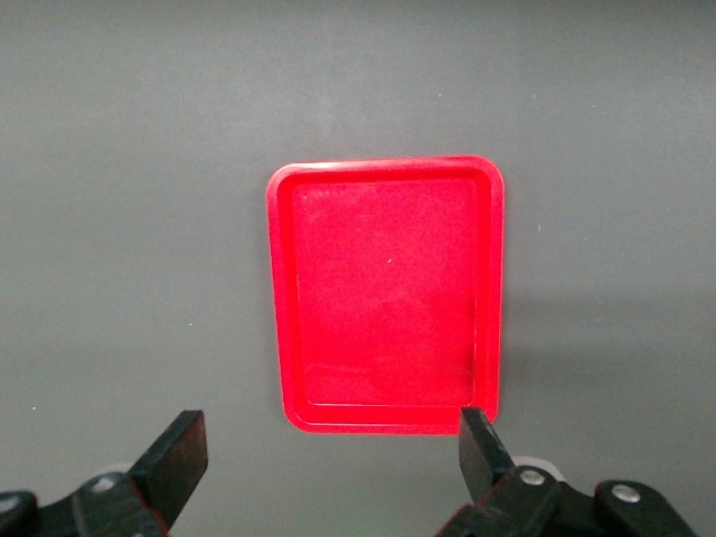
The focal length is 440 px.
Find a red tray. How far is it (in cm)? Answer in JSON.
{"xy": [282, 313], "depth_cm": 52.7}
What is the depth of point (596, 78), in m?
0.463
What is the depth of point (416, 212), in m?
0.509
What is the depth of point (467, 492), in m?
0.578
